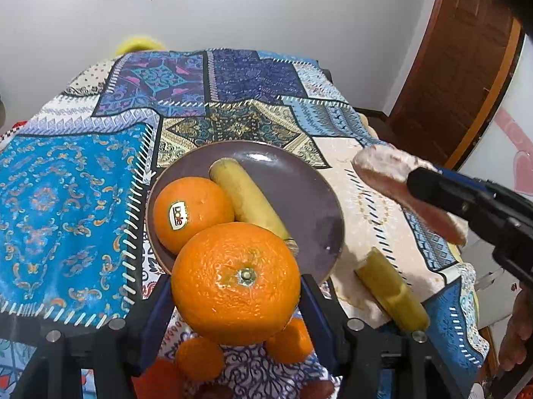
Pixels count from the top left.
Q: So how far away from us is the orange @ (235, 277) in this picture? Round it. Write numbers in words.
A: nine centimetres
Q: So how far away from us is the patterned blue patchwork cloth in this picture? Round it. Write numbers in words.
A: seventeen centimetres
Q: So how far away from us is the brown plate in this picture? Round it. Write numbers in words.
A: twenty-five centimetres
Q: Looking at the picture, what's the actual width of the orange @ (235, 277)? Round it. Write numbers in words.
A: six centimetres
